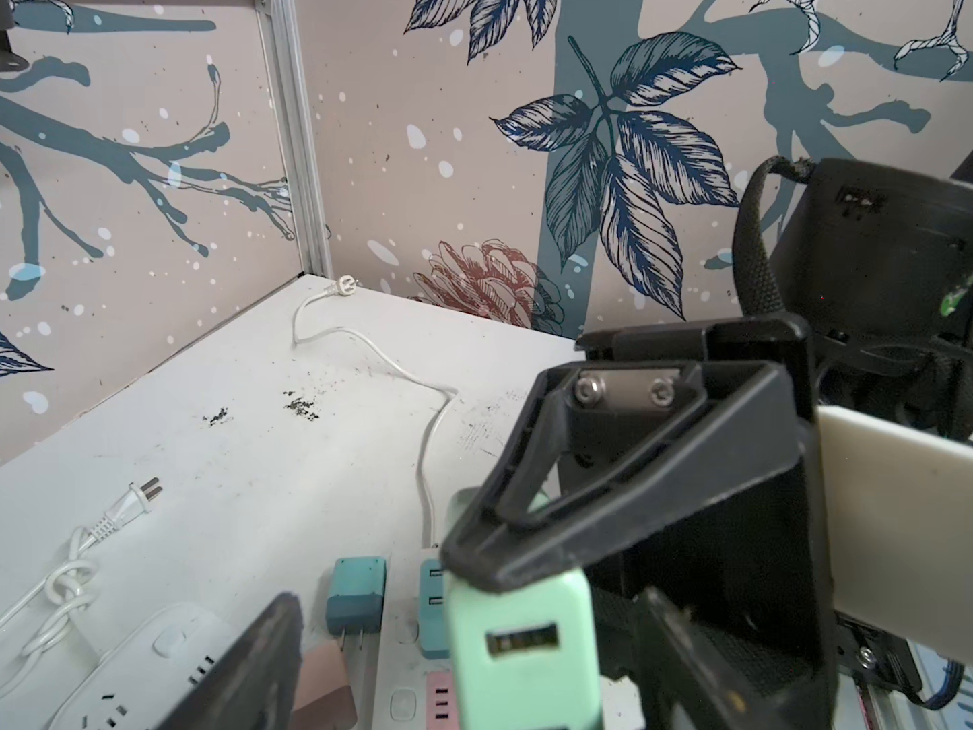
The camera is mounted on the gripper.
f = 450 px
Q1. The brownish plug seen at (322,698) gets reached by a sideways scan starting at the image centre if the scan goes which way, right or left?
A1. Left.

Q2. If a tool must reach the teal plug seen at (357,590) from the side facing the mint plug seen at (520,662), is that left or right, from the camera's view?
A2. Right.

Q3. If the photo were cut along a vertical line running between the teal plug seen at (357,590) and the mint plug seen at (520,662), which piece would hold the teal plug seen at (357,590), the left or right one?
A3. Left.

